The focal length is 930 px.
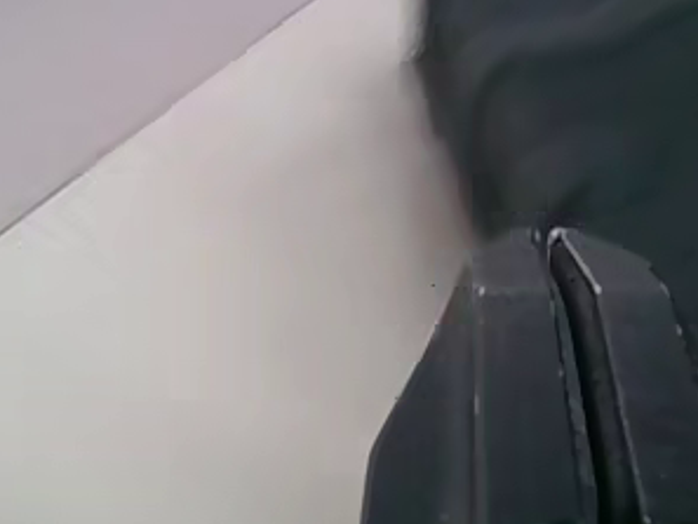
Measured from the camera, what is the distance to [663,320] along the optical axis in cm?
7.1

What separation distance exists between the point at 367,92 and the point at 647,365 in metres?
0.25

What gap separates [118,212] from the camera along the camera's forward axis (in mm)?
275

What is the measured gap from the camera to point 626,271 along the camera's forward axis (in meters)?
0.08

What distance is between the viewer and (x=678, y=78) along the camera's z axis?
0.20 m

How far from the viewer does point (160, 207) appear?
27.5 centimetres

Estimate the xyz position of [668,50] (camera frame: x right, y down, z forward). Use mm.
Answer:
(74, -49, 208)

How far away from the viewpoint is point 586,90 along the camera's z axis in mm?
203

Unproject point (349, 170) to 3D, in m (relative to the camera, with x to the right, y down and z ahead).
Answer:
(0.000, -0.027, 0.278)

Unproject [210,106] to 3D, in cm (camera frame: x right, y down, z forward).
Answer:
(-4.4, -5.1, 31.1)

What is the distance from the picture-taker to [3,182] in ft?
0.96

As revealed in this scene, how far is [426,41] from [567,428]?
0.19 meters

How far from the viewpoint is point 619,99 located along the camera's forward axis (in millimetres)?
200

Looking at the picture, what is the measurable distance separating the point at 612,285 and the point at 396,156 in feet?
0.68

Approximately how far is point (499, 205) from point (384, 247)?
0.175ft

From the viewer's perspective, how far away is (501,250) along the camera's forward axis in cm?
8.5

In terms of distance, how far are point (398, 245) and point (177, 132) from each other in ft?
0.30
